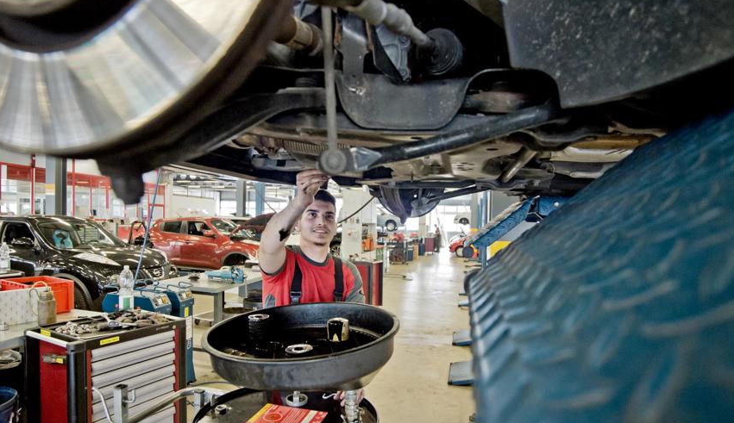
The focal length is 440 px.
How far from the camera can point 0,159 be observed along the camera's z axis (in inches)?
418

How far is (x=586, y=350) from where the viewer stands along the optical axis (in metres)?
0.35

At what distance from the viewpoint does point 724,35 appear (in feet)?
1.76

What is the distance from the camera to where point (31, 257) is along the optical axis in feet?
14.7

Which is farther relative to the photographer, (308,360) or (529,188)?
(529,188)

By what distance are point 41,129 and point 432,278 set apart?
8558 millimetres

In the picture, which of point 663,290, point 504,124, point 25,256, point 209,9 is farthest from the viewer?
point 25,256

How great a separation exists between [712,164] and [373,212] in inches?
283

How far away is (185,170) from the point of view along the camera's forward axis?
1419mm

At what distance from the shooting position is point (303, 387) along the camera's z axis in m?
0.85

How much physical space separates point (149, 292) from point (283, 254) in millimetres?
1625

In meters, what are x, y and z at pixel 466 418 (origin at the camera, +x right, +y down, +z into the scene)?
(0.63, 1.32, 2.85)

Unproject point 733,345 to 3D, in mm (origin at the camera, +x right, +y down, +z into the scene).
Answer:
(231, 85, 288)

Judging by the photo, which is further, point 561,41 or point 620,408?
point 561,41

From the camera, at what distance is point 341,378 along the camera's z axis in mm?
871

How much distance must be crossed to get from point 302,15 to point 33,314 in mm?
2230

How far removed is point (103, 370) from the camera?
80.7 inches

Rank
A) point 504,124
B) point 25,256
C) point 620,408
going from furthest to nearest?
point 25,256, point 504,124, point 620,408

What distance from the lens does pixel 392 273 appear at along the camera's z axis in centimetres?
948

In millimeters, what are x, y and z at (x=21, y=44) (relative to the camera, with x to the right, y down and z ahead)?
(-439, -213, 537)

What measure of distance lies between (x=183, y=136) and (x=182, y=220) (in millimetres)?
7573

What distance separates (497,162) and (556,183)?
1.42 meters

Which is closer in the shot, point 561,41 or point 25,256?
point 561,41
